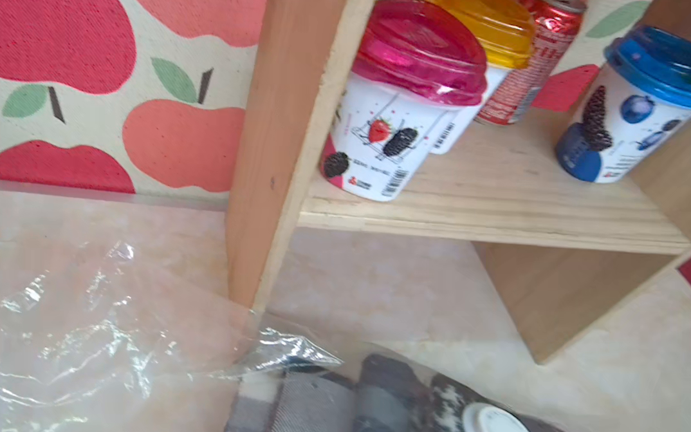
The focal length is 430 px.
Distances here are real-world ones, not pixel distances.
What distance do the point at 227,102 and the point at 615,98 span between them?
0.382 meters

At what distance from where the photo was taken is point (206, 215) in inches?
22.14

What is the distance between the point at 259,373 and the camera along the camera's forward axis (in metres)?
0.372

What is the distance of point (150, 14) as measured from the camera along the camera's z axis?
43.3cm

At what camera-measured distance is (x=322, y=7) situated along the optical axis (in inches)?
10.26

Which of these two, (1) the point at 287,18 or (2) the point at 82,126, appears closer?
(1) the point at 287,18

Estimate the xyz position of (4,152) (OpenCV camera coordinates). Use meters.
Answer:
(-0.435, -0.078, 0.485)

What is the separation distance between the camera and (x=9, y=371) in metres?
0.344

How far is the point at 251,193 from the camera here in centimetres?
40.8

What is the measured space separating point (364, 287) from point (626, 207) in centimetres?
27.5

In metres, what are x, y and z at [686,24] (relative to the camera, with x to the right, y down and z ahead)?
(0.295, -0.157, 0.455)

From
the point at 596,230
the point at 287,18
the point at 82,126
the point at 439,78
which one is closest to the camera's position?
the point at 439,78

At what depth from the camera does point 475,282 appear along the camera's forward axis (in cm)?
65.0

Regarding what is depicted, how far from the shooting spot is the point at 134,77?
470 millimetres

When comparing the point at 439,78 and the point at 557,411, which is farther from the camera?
the point at 557,411

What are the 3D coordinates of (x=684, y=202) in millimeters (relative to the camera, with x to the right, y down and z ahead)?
(288, -9, 439)

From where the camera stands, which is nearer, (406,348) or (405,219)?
(405,219)

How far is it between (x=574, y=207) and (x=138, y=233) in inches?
18.18

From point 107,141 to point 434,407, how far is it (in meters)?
0.465

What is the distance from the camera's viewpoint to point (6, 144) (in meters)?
0.480

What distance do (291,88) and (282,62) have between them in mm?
39

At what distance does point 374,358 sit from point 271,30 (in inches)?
11.53

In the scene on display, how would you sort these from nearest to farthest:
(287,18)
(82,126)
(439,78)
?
(439,78) < (287,18) < (82,126)
